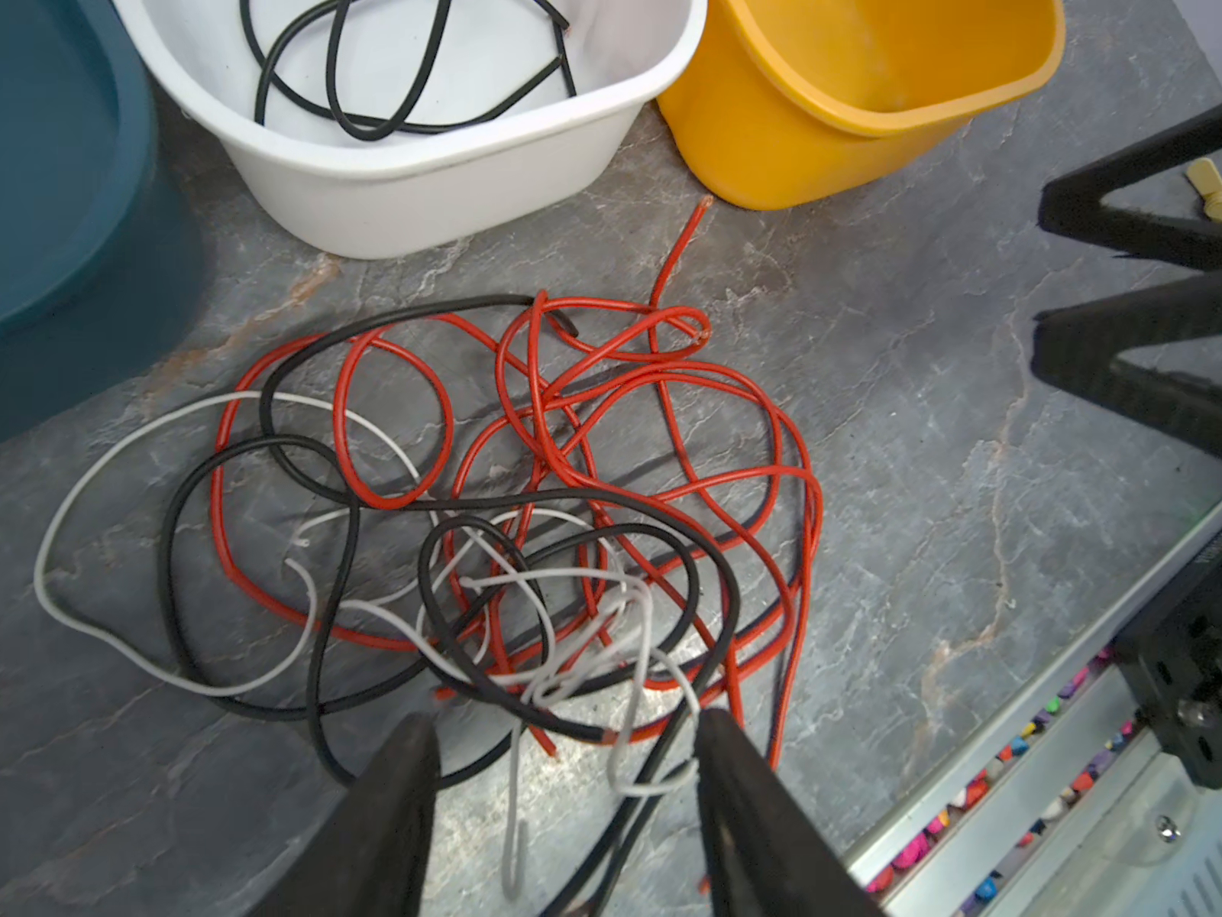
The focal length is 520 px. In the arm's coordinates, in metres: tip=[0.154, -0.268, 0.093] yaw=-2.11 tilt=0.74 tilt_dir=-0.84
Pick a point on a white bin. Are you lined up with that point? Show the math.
White bin: at (396, 196)
Going straight down, the gripper lands at: (490, 677)
Error right in the image: about -0.036 m
Error up in the image: about 0.126 m
Image right, in the arm's axes = (cos(yaw), sin(yaw)) = (cos(-2.11), sin(-2.11)) = (-0.513, -0.858)
Image up, in the arm's axes = (-sin(yaw), cos(yaw)) = (0.858, -0.513)
Move = error right * image right + error up * image up = -0.036 * (-0.513, -0.858) + 0.126 * (0.858, -0.513) = (0.127, -0.034) m
New position = tip + move = (0.154, -0.268) + (0.127, -0.034) = (0.281, -0.302) m
Length of the move = sqrt(0.127^2 + (-0.034)^2) = 0.131 m
Lined up (within 0.02 m)? 0.131 >= 0.02, so no
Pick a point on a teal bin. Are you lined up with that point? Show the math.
Teal bin: at (9, 259)
Going straight down, the gripper lands at: (490, 677)
Error right in the image: about -0.149 m
Error up in the image: about 0.119 m
Image right, in the arm's axes = (cos(yaw), sin(yaw)) = (cos(-2.11), sin(-2.11)) = (-0.513, -0.858)
Image up, in the arm's axes = (-sin(yaw), cos(yaw)) = (0.858, -0.513)
Move = error right * image right + error up * image up = -0.149 * (-0.513, -0.858) + 0.119 * (0.858, -0.513) = (0.179, 0.067) m
New position = tip + move = (0.154, -0.268) + (0.179, 0.067) = (0.333, -0.201) m
Length of the move = sqrt(0.179^2 + 0.067^2) = 0.191 m
Lined up (within 0.02 m)? 0.191 >= 0.02, so no
